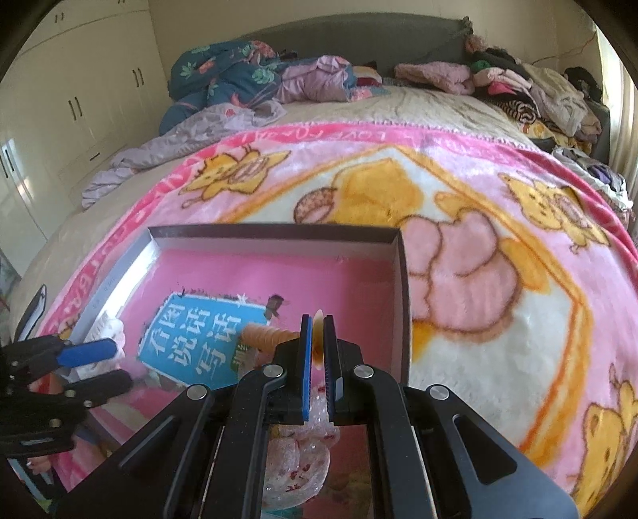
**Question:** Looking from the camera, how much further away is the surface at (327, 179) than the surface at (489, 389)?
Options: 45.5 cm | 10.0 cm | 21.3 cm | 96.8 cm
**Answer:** 21.3 cm

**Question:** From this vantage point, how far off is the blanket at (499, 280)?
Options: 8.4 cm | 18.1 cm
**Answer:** 18.1 cm

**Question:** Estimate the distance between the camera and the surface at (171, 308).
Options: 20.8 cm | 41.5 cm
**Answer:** 20.8 cm

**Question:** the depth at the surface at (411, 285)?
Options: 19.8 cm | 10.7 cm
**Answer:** 19.8 cm

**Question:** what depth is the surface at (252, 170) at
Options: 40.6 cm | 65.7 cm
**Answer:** 40.6 cm

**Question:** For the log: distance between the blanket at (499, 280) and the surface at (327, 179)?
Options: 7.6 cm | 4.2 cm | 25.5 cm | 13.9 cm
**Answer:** 25.5 cm

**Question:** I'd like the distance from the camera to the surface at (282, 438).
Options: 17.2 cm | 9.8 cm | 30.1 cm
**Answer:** 9.8 cm

